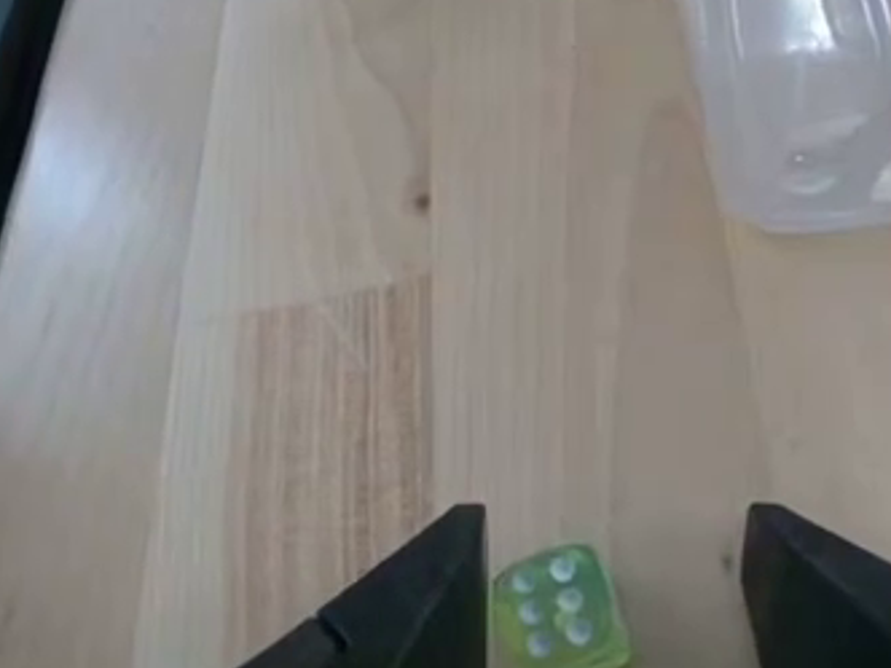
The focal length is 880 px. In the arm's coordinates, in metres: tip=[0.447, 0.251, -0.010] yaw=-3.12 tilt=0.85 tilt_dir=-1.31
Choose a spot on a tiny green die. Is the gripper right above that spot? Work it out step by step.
Tiny green die: at (554, 591)
Going straight down, the gripper lands at: (644, 561)
Error right in the picture ≈ -0.010 m
Error up in the picture ≈ -0.005 m
Picture right, in the arm's axes = (cos(yaw), sin(yaw)) = (cos(-3.12), sin(-3.12)) = (-1.000, -0.022)
Picture up, in the arm's axes = (-sin(yaw), cos(yaw)) = (0.022, -1.000)
Move = error right · picture right + error up · picture up = -0.010 · (-1.000, -0.022) + (-0.005) · (0.022, -1.000) = (0.010, 0.005) m
New position = tip + move = (0.447, 0.251) + (0.010, 0.005) = (0.457, 0.256) m
Distance to move = √(0.010² + 0.005²) = 0.011 m
Lined up (within 0.02 m)? 0.011 < 0.02, so yes
